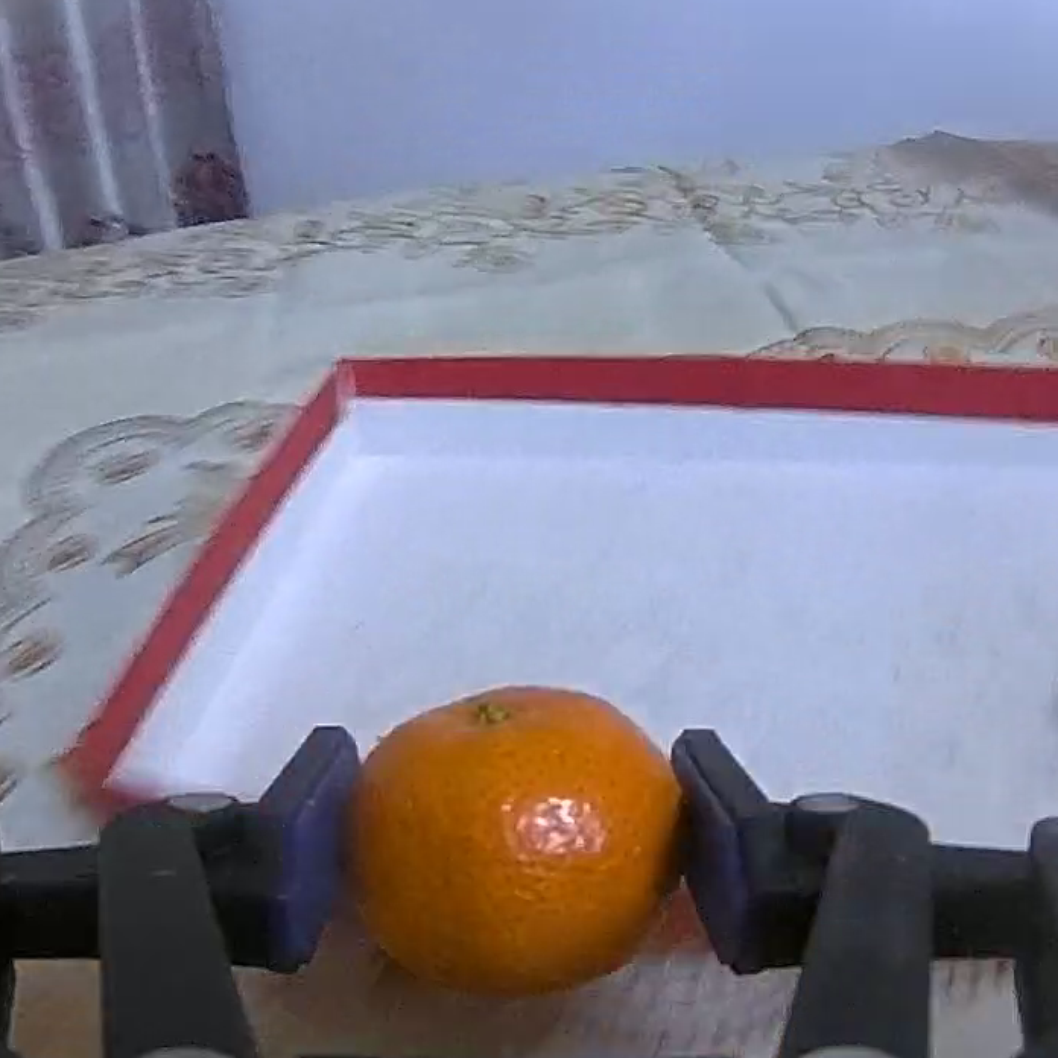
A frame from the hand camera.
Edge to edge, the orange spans 38 millimetres.
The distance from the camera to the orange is 120 millimetres.
